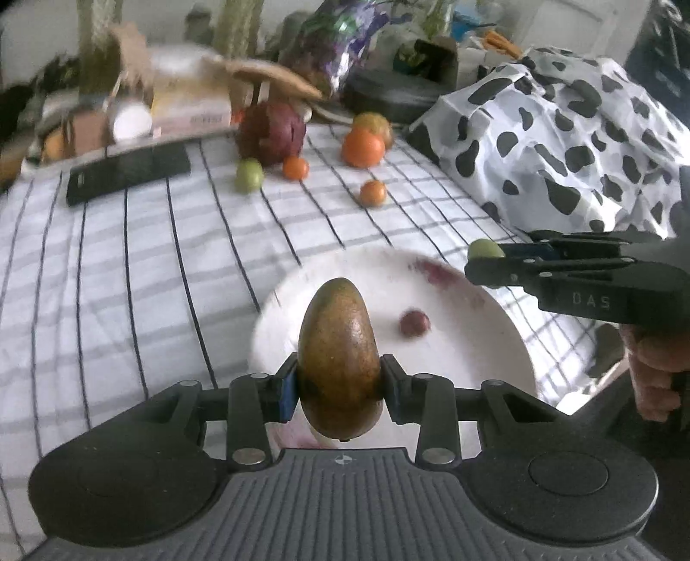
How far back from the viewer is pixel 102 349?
0.564 feet

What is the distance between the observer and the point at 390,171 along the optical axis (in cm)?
39.1

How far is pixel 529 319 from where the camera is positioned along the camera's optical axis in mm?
285

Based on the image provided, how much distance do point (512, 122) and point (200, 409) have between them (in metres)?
0.56

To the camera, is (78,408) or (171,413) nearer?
(171,413)

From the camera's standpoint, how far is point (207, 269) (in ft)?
0.77

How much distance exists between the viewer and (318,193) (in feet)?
1.07

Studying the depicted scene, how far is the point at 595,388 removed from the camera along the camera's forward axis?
0.27 m

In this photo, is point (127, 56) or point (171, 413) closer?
point (171, 413)

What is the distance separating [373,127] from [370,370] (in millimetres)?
352

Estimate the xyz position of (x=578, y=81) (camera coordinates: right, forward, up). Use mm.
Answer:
(493, 421, 427)

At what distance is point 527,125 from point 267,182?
441mm

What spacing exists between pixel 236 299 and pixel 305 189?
155 mm

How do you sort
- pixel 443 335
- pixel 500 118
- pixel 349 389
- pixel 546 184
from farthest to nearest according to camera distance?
1. pixel 500 118
2. pixel 546 184
3. pixel 443 335
4. pixel 349 389

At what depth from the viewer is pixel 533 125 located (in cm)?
42.7

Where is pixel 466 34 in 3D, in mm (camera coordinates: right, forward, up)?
(368, 671, 744)

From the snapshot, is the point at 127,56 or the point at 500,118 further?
the point at 500,118

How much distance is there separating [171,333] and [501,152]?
471 mm

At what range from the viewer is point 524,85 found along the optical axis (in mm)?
424

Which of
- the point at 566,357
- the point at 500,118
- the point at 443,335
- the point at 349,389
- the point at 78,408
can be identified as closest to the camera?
the point at 349,389

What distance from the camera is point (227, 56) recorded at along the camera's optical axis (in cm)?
39.4

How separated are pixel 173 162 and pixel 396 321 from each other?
287 millimetres

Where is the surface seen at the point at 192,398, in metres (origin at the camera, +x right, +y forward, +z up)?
(-0.043, 0.081, -0.032)
